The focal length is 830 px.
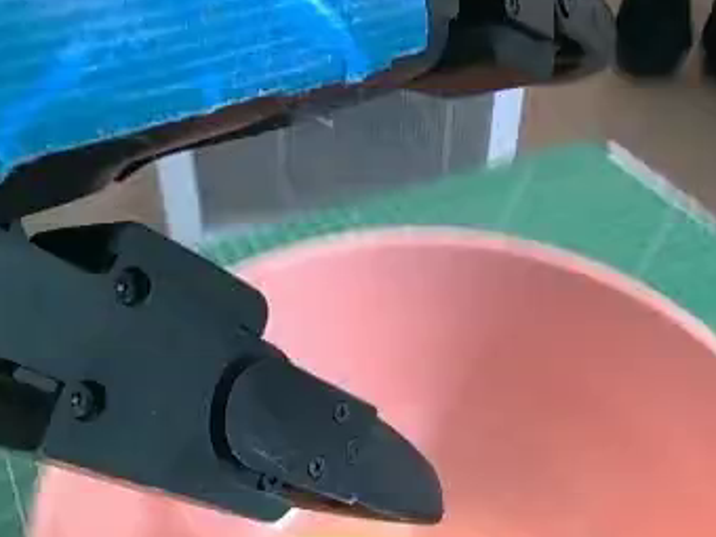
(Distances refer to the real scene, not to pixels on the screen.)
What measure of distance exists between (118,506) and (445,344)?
0.400 ft

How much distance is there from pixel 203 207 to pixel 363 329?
1002 millimetres

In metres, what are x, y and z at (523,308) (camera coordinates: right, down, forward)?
(0.057, 0.014, 0.279)

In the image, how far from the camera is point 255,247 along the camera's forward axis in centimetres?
43.7

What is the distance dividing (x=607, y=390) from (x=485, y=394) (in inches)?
1.68

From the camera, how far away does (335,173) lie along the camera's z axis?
125.7cm

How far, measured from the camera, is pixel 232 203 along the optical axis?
1.26 meters

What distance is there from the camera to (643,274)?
0.43 m

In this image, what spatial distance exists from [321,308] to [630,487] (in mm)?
115

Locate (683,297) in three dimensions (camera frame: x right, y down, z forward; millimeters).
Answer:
(169, 15, 413)

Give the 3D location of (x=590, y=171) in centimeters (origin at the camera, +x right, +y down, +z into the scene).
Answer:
(14.6, -6.1, 51.0)

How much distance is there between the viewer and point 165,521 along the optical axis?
0.718ft

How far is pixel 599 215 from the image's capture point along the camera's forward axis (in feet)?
1.54

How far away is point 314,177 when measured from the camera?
1259mm

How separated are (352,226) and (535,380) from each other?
20.0cm

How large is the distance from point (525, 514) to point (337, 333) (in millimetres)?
88

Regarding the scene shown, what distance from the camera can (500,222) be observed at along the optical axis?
1.523ft

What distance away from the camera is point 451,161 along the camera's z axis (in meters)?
1.26
